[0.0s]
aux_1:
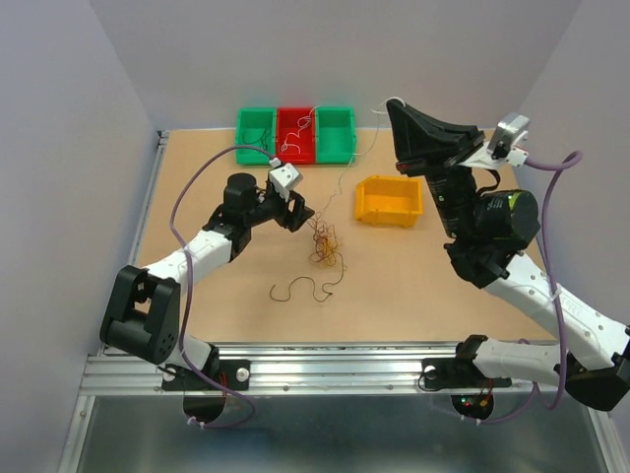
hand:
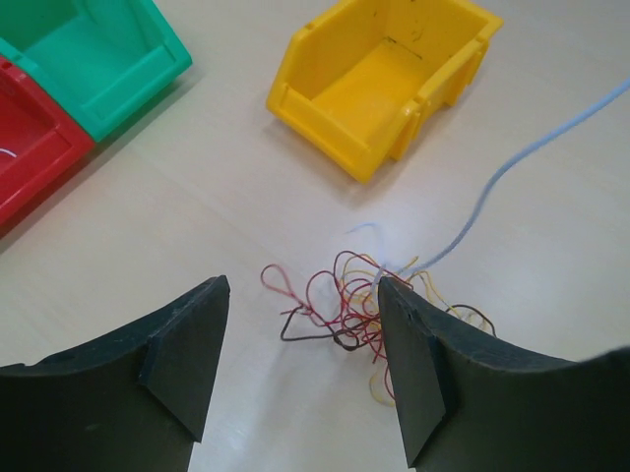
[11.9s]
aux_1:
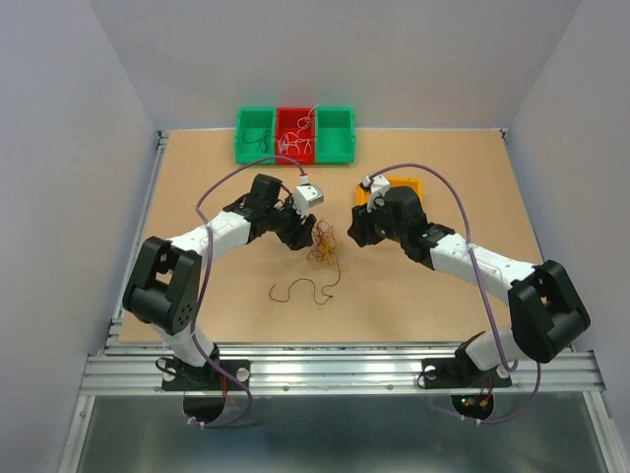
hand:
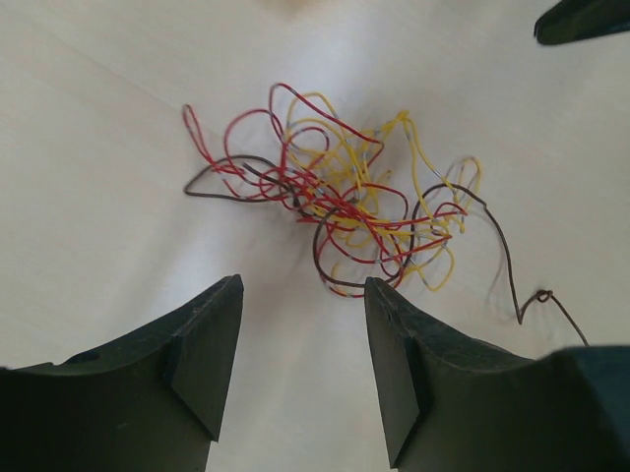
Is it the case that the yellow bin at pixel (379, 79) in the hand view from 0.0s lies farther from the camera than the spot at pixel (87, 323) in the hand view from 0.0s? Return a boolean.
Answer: true
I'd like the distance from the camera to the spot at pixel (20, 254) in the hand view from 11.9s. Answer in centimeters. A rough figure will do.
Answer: 19 centimeters
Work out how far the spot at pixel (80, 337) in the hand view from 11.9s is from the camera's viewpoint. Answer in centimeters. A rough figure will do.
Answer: 20 centimeters
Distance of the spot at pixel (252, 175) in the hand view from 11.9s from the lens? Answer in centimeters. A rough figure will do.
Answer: 21 centimeters
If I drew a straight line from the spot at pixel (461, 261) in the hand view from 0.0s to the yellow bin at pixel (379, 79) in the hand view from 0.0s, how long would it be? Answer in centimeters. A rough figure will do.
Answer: 21 centimeters
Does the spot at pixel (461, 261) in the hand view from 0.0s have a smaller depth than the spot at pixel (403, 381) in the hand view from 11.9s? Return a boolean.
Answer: false
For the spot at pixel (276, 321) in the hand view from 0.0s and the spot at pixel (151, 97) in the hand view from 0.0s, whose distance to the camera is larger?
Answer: the spot at pixel (151, 97) in the hand view from 0.0s
